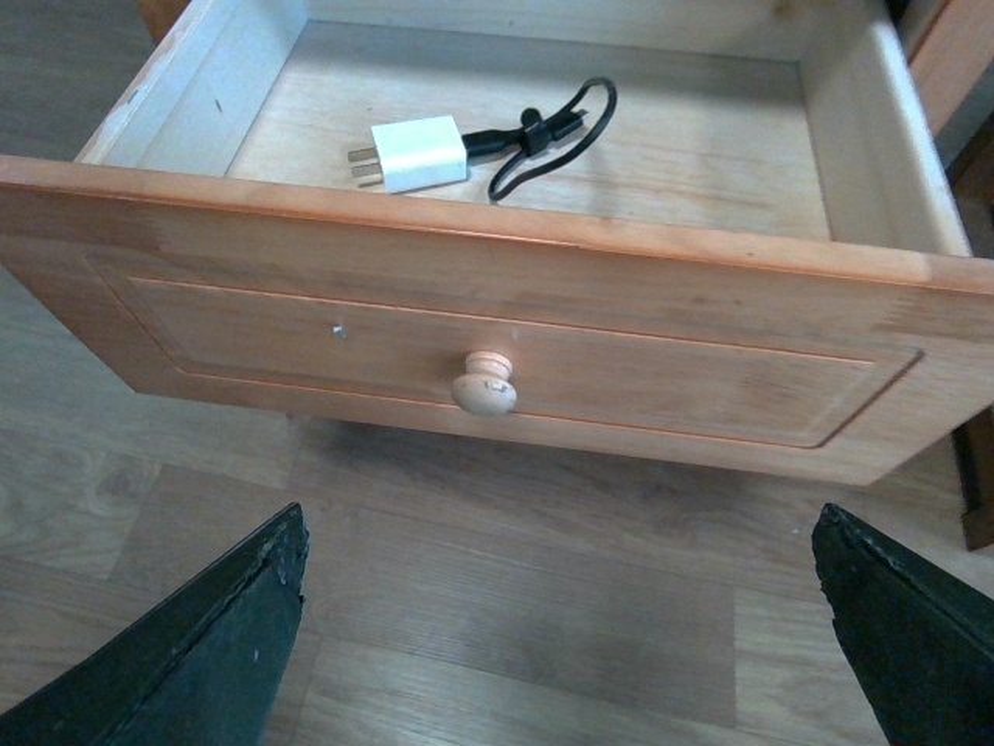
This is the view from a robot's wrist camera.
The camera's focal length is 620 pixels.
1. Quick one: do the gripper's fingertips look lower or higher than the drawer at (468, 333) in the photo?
Lower
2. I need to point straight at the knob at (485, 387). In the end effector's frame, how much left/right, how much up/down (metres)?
0.013 m left; 0.045 m down
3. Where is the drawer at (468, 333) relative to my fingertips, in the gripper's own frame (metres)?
0.019 m left; 0.027 m down; 0.126 m forward
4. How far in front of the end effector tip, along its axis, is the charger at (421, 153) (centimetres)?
Approximately 26.2 cm
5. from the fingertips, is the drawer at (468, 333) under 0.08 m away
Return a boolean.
False
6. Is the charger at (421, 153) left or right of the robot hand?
Left
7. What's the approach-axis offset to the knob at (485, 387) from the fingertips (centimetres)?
Approximately 11.7 cm
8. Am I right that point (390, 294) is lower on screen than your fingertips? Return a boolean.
False
